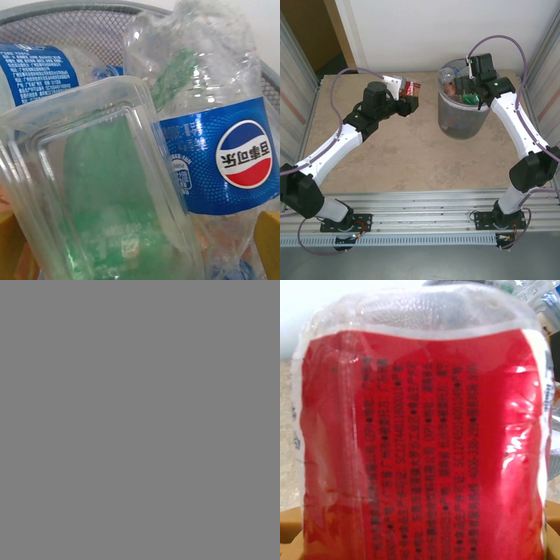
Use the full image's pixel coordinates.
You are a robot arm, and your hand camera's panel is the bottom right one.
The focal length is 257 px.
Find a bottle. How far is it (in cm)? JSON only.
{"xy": [425, 452], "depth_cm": 5.4}
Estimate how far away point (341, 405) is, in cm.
5.4
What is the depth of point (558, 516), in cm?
6.7
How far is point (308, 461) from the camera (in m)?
0.057
